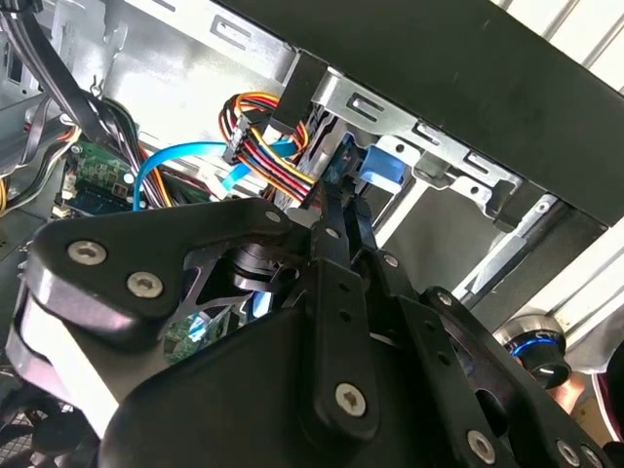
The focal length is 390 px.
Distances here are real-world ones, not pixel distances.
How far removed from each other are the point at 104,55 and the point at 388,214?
185 mm

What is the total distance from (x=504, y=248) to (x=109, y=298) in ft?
0.48

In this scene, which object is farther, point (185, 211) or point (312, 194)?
point (312, 194)

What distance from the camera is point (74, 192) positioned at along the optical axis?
11.59 inches

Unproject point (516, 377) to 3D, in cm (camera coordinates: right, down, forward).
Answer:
(5.1, 3.6, 9.5)

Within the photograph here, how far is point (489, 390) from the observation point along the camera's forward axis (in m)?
0.10

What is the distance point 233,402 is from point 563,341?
17.54 inches

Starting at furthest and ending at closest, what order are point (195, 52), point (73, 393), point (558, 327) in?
point (558, 327), point (195, 52), point (73, 393)

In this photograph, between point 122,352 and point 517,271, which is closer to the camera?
point 122,352

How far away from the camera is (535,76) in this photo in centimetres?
11.6

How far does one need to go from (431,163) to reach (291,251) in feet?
0.25

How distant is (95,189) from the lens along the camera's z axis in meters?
0.31

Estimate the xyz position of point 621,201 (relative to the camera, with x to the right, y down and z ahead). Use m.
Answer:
(0.112, -0.011, 0.138)

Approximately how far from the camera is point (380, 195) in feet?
0.53

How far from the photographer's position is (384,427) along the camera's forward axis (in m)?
0.07

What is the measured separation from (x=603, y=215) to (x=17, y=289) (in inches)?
16.28

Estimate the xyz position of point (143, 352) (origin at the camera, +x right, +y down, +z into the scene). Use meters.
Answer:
(-0.029, 0.021, 0.068)

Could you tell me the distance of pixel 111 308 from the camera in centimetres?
6.3

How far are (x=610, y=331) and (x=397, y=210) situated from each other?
71.9 centimetres

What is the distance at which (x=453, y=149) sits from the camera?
0.13 meters

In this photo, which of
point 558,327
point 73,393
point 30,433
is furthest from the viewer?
point 558,327

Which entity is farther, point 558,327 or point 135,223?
point 558,327

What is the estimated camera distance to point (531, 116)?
0.401ft
